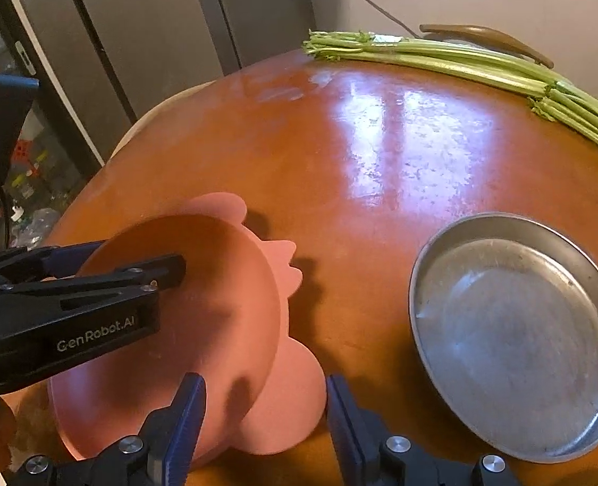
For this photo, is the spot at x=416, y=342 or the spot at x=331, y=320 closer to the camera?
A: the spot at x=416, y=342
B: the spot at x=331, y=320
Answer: A
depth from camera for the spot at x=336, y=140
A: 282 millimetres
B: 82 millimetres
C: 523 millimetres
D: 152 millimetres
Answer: A
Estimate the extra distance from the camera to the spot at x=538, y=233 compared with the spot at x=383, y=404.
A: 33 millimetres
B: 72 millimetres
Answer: A
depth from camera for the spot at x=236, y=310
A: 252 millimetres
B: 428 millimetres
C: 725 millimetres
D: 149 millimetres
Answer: D
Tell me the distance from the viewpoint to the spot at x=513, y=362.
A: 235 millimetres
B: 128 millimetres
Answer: B
